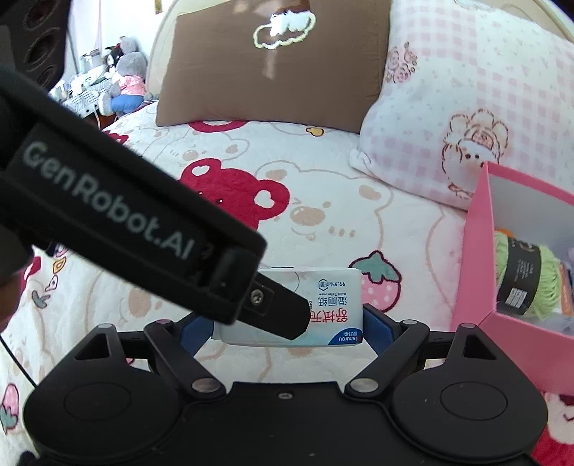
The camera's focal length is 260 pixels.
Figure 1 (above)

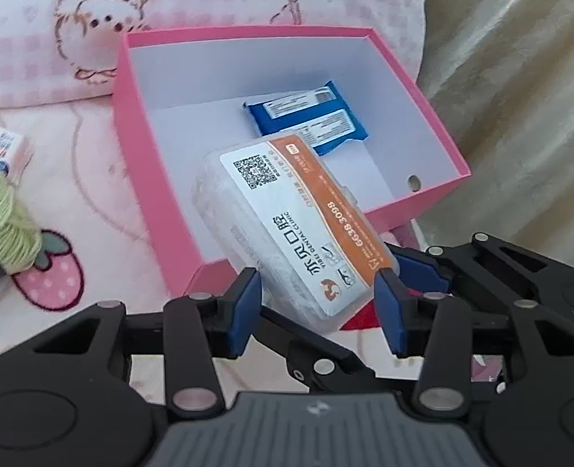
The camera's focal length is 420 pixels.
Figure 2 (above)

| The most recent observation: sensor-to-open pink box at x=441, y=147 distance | 16 inches |
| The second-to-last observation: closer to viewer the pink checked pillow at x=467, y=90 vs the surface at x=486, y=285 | the surface at x=486, y=285 |
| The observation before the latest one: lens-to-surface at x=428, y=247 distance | 12 inches |
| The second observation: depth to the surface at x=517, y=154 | 25 inches |
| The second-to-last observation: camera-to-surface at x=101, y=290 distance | 12 inches |
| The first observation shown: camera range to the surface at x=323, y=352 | 9 inches |
